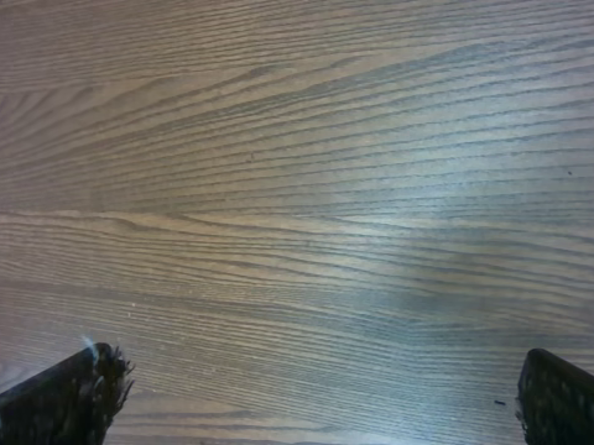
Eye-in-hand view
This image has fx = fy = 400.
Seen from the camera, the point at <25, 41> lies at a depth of 42.4 cm.
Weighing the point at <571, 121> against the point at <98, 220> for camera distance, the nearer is the point at <571, 121>.
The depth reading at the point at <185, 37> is 35.4 cm.
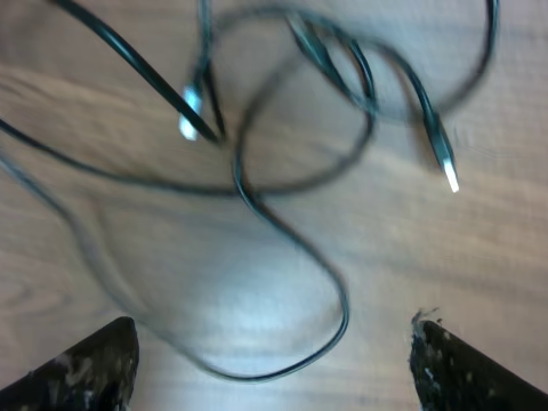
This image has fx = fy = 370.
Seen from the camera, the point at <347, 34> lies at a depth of 22.1 cm.
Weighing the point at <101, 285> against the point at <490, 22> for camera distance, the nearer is the point at <490, 22>.
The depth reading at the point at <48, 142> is 25.0 cm.
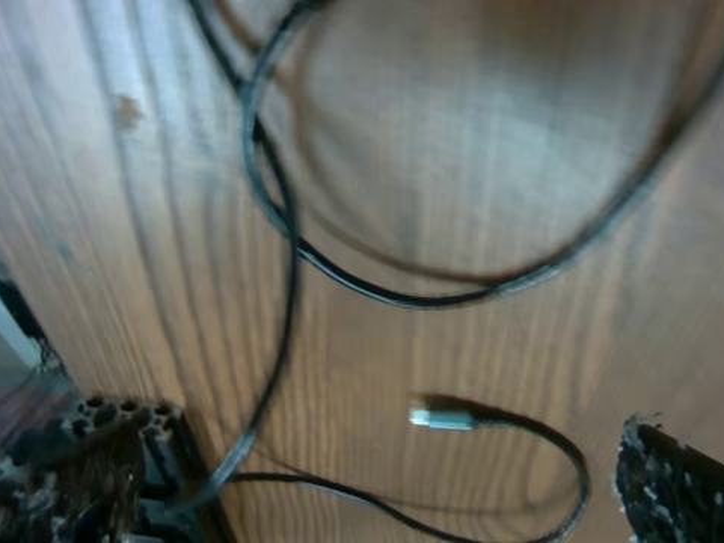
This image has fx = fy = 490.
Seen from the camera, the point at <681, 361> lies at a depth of 19.4 cm.
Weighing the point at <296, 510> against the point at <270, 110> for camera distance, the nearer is the point at <270, 110>.
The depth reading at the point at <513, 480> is 26.7 cm.
